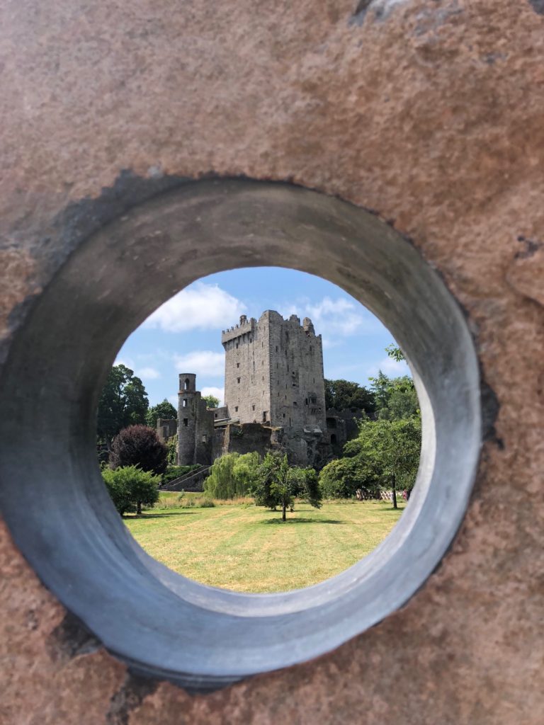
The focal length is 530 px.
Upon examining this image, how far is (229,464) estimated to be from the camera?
3203 cm

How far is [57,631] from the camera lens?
4.47 feet

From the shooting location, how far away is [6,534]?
141cm

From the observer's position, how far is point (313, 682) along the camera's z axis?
1.27 m

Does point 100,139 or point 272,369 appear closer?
point 100,139

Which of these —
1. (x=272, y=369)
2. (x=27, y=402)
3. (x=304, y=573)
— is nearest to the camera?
(x=27, y=402)

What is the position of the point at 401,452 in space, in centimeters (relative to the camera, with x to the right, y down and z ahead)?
(549, 384, 2267)

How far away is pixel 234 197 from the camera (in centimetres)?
160

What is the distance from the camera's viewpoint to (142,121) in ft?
5.13

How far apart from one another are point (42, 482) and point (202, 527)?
1747 cm

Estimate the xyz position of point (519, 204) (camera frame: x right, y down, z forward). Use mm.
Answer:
(645, -412, 1390)

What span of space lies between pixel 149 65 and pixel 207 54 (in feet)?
0.59

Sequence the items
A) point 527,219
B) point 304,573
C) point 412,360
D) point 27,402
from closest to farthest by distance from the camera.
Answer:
point 527,219, point 27,402, point 412,360, point 304,573

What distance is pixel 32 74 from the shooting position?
5.33 feet

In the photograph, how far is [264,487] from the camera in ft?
75.4

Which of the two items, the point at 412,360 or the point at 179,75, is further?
the point at 412,360

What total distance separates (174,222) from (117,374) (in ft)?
188

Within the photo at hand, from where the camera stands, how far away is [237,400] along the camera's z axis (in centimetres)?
5497

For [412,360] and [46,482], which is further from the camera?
[412,360]

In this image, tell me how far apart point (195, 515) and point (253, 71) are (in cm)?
2453

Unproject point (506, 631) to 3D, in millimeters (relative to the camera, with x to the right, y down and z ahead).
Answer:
(552, 634, 1255)

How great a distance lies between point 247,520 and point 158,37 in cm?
2091

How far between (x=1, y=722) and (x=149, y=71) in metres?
1.81
